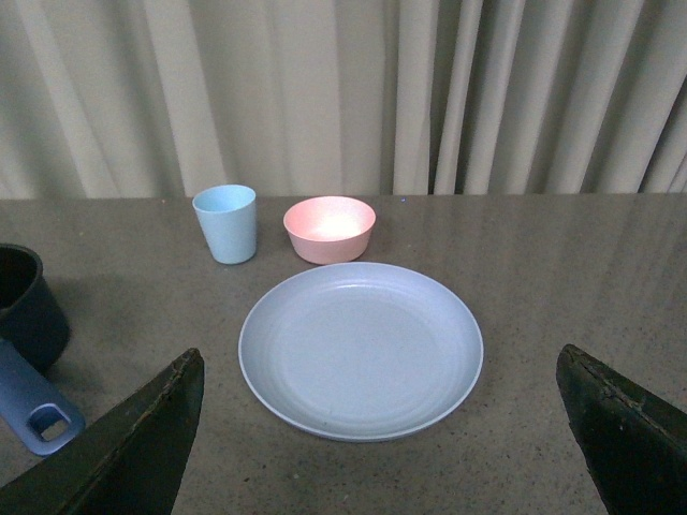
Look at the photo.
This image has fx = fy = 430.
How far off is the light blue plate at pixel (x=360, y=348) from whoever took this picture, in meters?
Roughly 0.409 m from the viewpoint.
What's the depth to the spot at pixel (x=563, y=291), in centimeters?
49.0 cm or so.
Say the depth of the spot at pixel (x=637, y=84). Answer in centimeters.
61.4 cm or so.
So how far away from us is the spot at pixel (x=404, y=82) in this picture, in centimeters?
60.3 cm from the camera.
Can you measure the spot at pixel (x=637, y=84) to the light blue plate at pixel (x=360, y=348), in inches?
Approximately 22.5 in.
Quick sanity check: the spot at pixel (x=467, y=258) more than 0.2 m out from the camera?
Yes.
